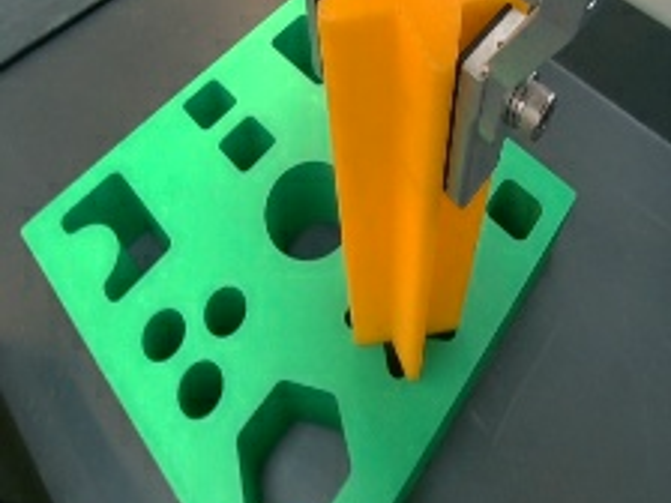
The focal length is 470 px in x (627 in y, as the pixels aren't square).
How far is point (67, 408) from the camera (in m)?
0.27
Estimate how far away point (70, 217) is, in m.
0.28
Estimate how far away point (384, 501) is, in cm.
20.3
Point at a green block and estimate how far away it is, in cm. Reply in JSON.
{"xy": [199, 264], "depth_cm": 25.6}
